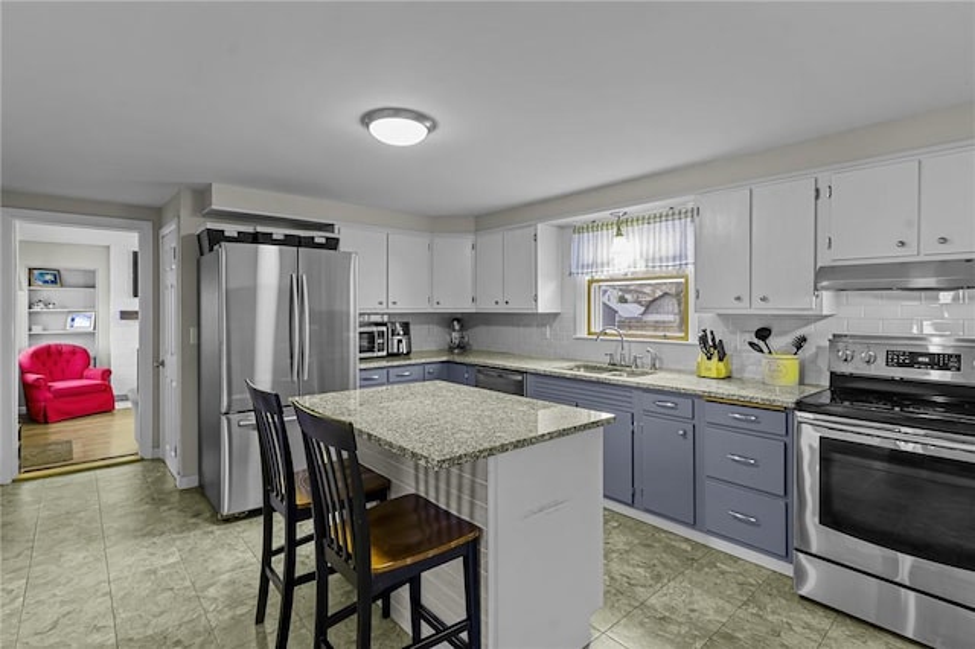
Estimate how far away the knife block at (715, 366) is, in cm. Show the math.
Opposite edges: (695, 366), (731, 366)
Physical size ≈ 23.4 cm
Size in the image = 731 − 695 = 36 px
Focal length ≈ 510 px
Depth = focal length × physical size ÷ size in the image = 510 × 23.4 ÷ 36 = 331.5 cm
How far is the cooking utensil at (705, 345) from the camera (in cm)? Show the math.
Opposite edges: (702, 328), (709, 359)
Physical size ≈ 21.8 cm
Size in the image = √((709 − 702)² + (359 − 328)²) = 32 px
Depth = focal length × physical size ÷ size in the image = 510 × 21.8 ÷ 32 = 347.4 cm
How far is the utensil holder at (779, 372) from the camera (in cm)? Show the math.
Opposite edges: (762, 370), (800, 370)
Physical size ≈ 22.2 cm
Size in the image = 800 − 762 = 38 px
Depth = focal length × physical size ÷ size in the image = 510 × 22.2 ÷ 38 = 297.9 cm
